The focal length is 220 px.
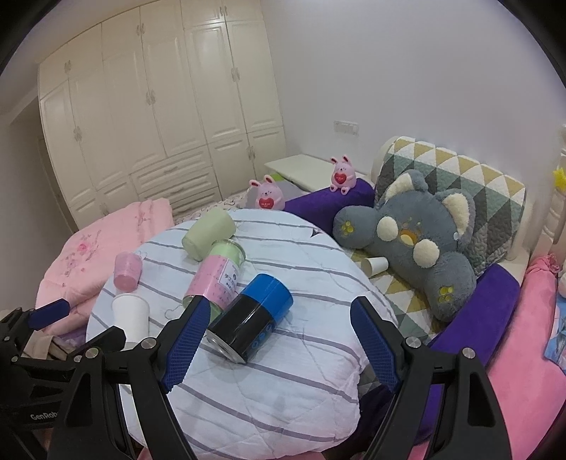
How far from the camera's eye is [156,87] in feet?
4.259

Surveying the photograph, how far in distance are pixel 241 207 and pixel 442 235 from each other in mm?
1268

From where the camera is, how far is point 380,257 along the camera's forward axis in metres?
0.742

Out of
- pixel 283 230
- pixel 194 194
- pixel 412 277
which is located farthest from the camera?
pixel 194 194

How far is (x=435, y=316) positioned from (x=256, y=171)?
6.605 ft

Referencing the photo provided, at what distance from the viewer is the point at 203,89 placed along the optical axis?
59.19 inches

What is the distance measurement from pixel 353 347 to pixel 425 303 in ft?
1.713

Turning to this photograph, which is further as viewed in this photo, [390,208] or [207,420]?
[390,208]

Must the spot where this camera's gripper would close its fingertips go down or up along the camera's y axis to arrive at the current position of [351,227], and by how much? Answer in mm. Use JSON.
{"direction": "up", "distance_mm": 94}

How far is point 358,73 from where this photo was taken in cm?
91.1

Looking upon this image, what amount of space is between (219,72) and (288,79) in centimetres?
62.7

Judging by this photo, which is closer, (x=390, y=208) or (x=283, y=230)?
(x=283, y=230)

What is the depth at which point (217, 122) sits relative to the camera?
1.723m

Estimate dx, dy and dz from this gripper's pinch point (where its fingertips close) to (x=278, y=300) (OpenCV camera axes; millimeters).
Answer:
(-2, 36, 136)

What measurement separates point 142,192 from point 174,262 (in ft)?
5.648

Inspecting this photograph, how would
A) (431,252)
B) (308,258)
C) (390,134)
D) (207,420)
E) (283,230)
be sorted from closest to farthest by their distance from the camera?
(207,420) → (308,258) → (283,230) → (431,252) → (390,134)

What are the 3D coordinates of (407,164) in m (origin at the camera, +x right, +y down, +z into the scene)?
(0.531, -0.325, 0.749)

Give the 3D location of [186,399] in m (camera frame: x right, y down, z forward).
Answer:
(-0.114, 0.193, 0.200)

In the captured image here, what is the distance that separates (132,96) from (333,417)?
7.307 feet

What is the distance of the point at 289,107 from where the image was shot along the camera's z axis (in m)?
1.732

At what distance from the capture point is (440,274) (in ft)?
1.702

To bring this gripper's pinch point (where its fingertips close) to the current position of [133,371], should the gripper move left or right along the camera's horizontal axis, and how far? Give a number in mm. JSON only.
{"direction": "left", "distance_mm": 53}

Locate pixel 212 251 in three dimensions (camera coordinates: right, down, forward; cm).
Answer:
(-11.2, 1.5, 35.3)

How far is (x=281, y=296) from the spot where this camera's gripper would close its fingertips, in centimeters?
14.3

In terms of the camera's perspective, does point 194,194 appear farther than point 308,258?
Yes

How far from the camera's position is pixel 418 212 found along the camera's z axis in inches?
24.39

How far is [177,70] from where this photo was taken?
1.296 meters
